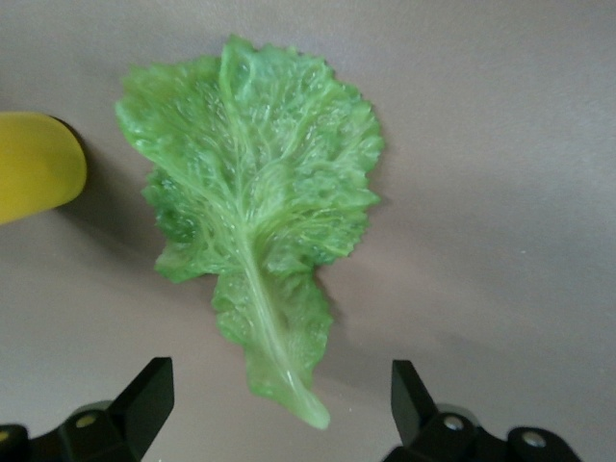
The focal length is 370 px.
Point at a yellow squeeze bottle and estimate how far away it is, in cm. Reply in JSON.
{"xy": [41, 154], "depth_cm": 16.5}
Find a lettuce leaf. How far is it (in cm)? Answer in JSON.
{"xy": [262, 144], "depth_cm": 16.2}
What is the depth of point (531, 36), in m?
0.146
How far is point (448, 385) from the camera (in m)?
0.204
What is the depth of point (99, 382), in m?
0.242
